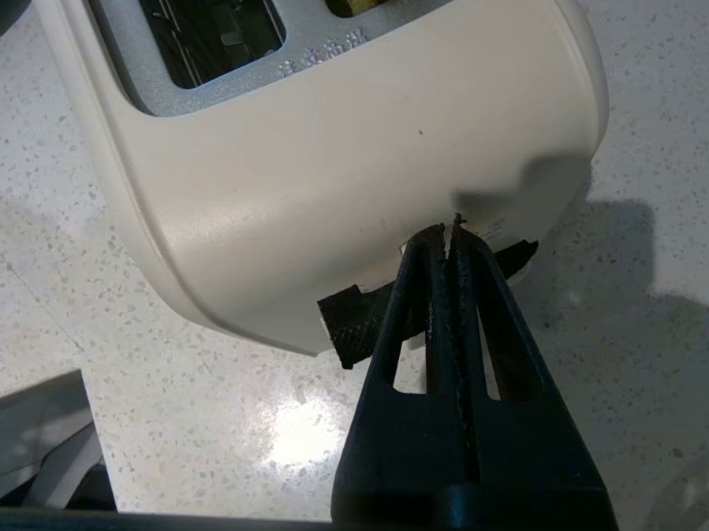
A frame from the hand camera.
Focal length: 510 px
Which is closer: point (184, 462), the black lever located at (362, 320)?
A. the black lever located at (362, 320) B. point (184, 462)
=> A. the black lever located at (362, 320)
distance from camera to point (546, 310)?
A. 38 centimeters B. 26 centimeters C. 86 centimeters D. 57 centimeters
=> B. 26 centimeters
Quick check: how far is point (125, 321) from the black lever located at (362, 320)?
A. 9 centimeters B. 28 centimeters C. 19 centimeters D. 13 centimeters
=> C. 19 centimeters
